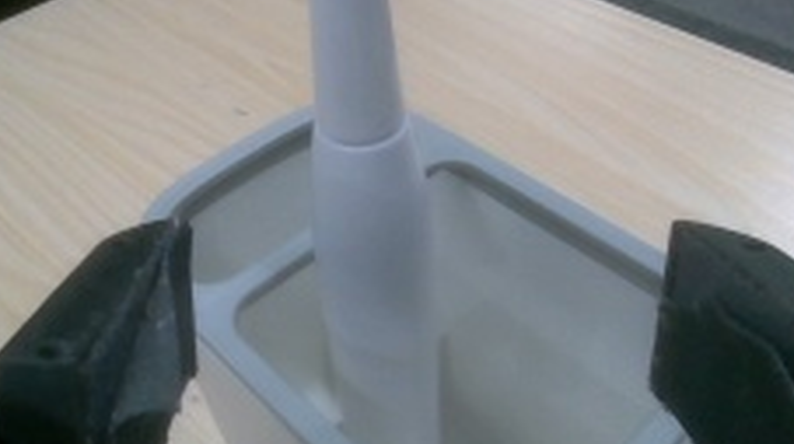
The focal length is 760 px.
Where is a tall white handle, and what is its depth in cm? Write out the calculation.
Pixel: (369, 148)
Edges: (314, 158), (415, 152)
Apparent size = sqrt((415 - 314)^2 + (158 - 152)^2) = 101 px
Physical size ≈ 1.7 cm
Depth = focal length * physical size / apparent size = 760 * 1.7 / 101 = 12.8 cm
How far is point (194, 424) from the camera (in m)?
0.259
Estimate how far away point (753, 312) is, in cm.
8.0
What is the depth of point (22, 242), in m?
0.323
